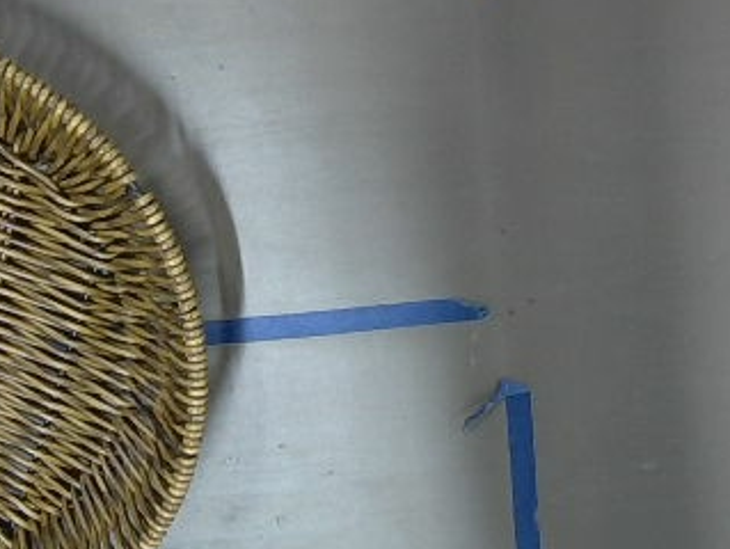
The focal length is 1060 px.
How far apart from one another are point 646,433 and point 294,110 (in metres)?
0.186

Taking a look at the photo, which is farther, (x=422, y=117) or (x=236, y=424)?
(x=236, y=424)

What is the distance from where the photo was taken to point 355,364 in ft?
1.350

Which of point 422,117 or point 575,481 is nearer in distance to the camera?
point 422,117

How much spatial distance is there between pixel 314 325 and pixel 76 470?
11.1 centimetres

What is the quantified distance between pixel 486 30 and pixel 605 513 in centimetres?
19.8

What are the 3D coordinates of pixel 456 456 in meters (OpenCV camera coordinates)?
(0.036, 0.072, 0.421)

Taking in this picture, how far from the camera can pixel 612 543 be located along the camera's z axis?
0.430 meters

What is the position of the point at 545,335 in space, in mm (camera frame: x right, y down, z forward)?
(69, 23, 406)

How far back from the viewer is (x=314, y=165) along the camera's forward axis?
389 mm

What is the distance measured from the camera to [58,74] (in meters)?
0.383

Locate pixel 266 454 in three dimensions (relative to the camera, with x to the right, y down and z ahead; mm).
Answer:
(-39, 71, 424)

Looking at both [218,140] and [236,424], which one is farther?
[236,424]

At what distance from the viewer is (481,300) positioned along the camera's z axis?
40.2cm

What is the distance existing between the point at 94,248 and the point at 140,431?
0.072 meters

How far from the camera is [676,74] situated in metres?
0.376

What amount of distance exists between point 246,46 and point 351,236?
79 millimetres

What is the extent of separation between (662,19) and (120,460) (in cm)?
26.0

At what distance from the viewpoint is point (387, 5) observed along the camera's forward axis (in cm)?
37.2

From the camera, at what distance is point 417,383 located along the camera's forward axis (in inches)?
16.26

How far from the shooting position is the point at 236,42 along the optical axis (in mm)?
377
